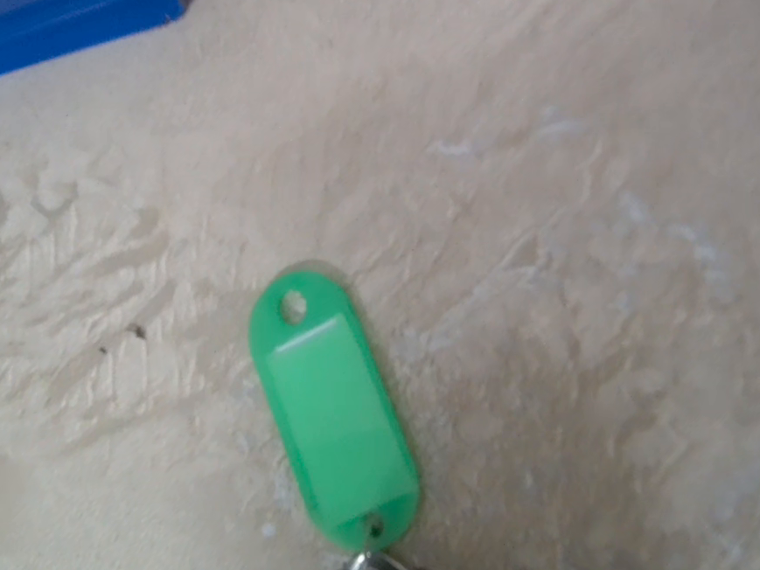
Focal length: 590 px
Jaw opening for the key at x=331, y=402?
A: 8.5 cm B: 16.8 cm C: 4.3 cm D: 2.2 cm
D: 2.2 cm
How much distance separates the camera from the key at x=331, y=402?
A: 21.6 cm B: 10.6 cm C: 15.2 cm
B: 10.6 cm
